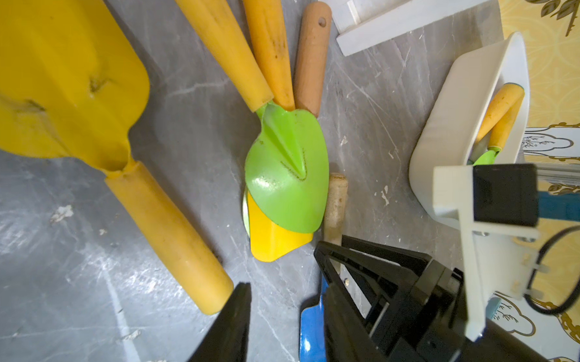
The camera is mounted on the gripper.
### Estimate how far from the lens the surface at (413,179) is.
~28.6 cm.

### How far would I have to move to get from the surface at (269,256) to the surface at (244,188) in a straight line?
~5.8 cm.

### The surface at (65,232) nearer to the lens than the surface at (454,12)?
Yes.

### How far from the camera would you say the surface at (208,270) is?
~13.3 cm.

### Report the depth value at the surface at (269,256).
~18.0 cm.

